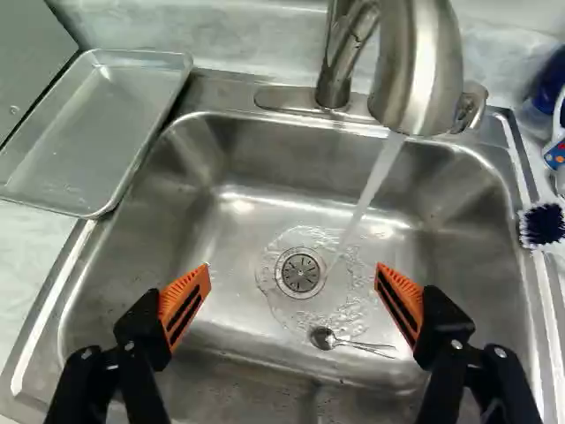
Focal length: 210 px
1. What is the distance between the small spoon at (327, 337) and the faucet at (419, 66), measured point to point in millimeters? Number only.
431
2. How far away does the shallow metal tray at (93, 132) sit from the point where this was shot in millimeters? Number only.
330
3. Which is more close to camera, pixel (455, 169) or the faucet at (419, 66)?
faucet at (419, 66)
